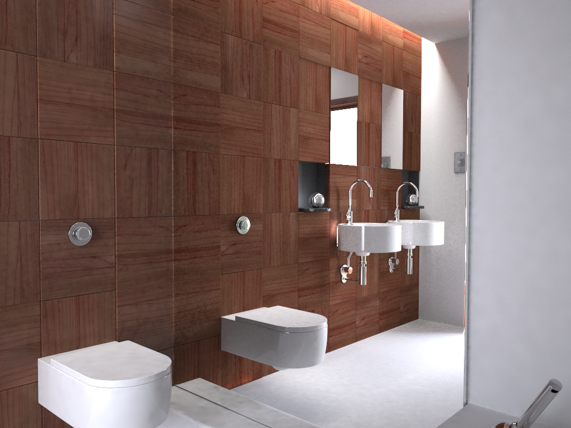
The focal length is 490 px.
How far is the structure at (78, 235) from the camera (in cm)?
203.9
